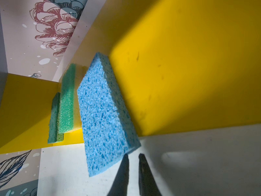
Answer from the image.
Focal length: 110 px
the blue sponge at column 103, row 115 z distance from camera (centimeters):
11.4
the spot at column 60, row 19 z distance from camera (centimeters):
37.2
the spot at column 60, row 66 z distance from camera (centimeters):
46.6
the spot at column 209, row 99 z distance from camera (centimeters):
6.5
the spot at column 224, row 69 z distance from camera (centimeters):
6.0
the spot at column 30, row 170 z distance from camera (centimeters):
58.5
